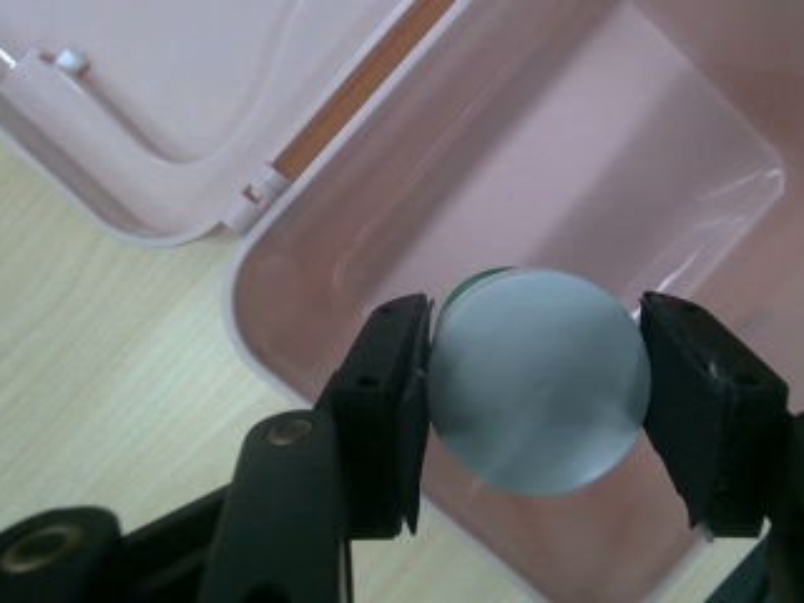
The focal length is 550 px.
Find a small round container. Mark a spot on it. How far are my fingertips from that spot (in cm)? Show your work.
Where the fingertips would meet: at (529, 337), depth ≈ 11.4 cm
Small round container: at (538, 358), depth ≈ 9.3 cm
Ahead = object depth - fingertip depth = 9.3 - 11.4 = -2.1 cm
Right of the fingertips ≈ 0.0 cm
Down from the fingertips ≈ 0.2 cm
Total distance = √(ahead² + right² + down²) = √((-2.1)² + 0.0² + 0.2²) = 2.1 cm
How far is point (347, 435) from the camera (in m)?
0.074
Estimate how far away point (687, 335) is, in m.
0.087
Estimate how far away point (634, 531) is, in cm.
18.9
